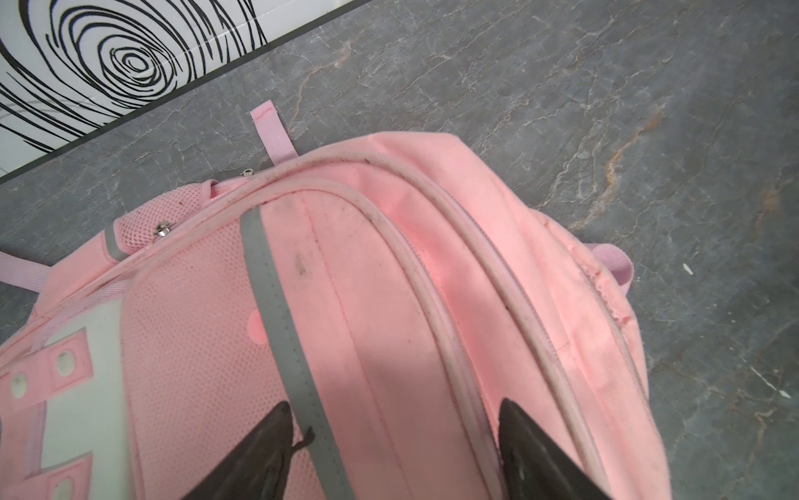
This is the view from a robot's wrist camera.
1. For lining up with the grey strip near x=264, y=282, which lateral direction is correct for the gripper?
Left.
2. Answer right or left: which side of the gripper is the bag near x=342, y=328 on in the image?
Left.
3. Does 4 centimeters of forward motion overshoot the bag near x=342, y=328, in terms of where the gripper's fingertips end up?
Yes.
